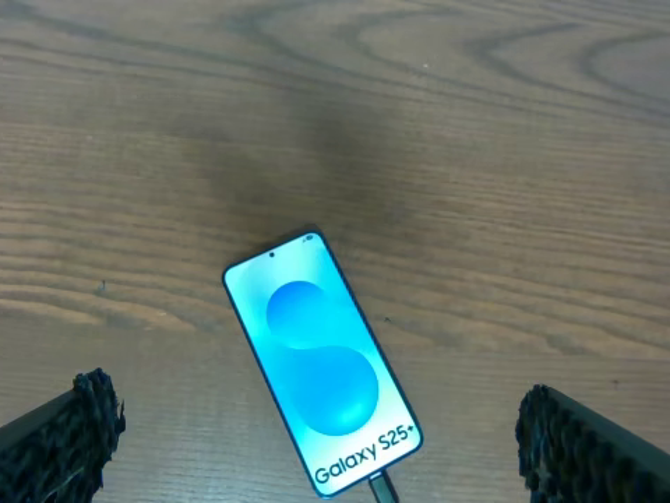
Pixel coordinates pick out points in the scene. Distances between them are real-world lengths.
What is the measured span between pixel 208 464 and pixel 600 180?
35.3 centimetres

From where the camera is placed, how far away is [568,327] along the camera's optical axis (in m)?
0.32

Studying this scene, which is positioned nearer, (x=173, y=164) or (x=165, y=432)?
(x=165, y=432)

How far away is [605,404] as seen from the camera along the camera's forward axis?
311 millimetres

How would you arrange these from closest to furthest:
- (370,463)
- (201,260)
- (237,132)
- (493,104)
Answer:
(370,463)
(201,260)
(237,132)
(493,104)

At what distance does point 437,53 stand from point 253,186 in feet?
0.64

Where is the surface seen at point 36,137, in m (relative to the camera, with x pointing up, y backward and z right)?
(0.084, -0.325, -0.220)

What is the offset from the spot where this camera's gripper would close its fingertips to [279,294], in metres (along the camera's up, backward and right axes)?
(0.006, -0.205, -0.033)

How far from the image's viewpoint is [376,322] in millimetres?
311

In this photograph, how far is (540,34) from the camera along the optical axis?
0.40 m

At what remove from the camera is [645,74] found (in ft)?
1.30

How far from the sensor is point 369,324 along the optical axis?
310 millimetres

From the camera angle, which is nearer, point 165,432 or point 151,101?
point 165,432

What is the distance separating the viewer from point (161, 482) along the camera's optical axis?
0.27 metres

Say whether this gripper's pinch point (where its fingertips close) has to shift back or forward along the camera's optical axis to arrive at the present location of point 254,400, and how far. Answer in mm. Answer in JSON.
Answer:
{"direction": "forward", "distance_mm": 193}

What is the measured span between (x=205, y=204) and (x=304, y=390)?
0.15m

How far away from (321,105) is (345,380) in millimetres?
209

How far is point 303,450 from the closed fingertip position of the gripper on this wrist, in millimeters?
201

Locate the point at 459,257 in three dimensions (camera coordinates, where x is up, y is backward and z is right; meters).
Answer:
(-0.005, -0.331, 0.090)

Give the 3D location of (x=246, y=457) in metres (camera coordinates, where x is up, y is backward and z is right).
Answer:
(-0.128, -0.278, -0.055)

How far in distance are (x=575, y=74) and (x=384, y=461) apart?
13.68 inches

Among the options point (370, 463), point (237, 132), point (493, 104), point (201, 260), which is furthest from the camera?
point (493, 104)

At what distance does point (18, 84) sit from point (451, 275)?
35.6 centimetres

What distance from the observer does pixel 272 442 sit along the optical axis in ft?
0.93

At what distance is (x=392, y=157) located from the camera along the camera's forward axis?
1.146 feet

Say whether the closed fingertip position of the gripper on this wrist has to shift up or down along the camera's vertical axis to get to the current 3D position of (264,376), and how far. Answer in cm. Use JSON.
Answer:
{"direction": "down", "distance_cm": 4.6}

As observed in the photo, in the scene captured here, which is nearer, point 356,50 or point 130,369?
point 130,369
